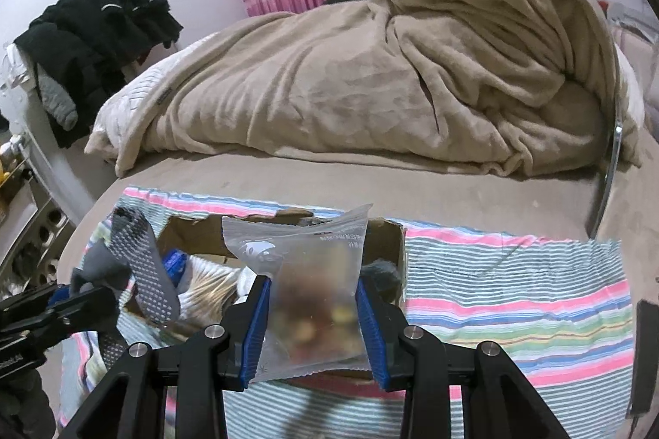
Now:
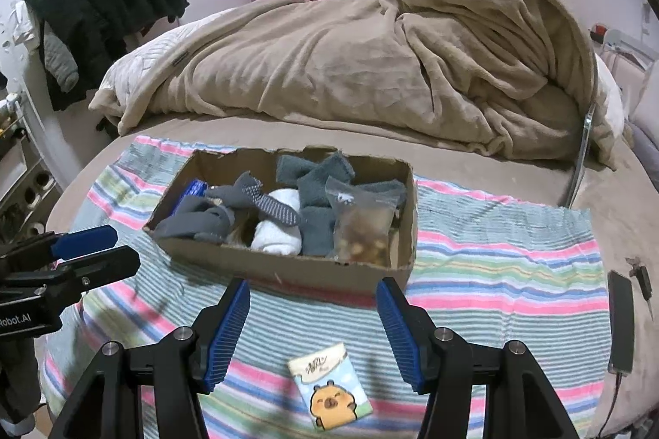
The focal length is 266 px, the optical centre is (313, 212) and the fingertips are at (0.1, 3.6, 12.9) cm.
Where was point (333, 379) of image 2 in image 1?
out of view
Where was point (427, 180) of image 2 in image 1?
[433, 227]
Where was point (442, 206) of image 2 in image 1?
[450, 262]
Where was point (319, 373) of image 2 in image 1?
out of view
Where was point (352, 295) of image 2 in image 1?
[337, 383]
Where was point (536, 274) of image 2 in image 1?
[556, 337]
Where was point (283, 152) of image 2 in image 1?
[255, 218]
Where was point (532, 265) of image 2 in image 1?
[553, 325]
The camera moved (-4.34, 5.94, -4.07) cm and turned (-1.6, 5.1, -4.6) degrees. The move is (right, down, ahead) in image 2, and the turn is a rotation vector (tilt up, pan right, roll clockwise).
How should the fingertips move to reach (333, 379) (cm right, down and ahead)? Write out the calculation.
Same point in image 1: out of view, so can't triangulate
Estimated depth ≈ 16.6 cm
Right of the camera ≈ 1.5 cm
Down from the camera ≈ 12.2 cm
Offset = (right, down, depth) - fingertips = (1.5, 12.2, 16.6) - (0.1, 3.6, 12.9) = (1.4, 8.6, 3.7) cm
If I closed now, would that point be between the fingertips? no
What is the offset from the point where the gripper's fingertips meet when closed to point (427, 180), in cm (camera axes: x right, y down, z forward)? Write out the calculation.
Same point in image 1: (433, 227)
Lens distortion: too large to triangulate
Estimated depth ≈ 31.5 cm
Right of the camera ≈ 14.6 cm
Down from the camera ≈ -4.2 cm
Offset = (right, down, depth) - fingertips = (14.6, -4.2, 31.5) - (0.1, 3.6, 12.9) = (14.5, -7.8, 18.6) cm
If I closed now, would that point be between the fingertips? no
